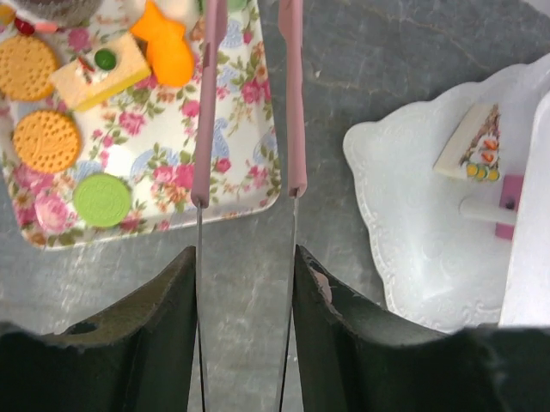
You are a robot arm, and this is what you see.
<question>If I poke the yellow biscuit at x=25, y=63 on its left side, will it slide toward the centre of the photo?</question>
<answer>yes</answer>
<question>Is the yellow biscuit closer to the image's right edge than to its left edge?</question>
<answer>no</answer>
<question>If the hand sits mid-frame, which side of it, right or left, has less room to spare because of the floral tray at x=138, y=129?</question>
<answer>left</answer>
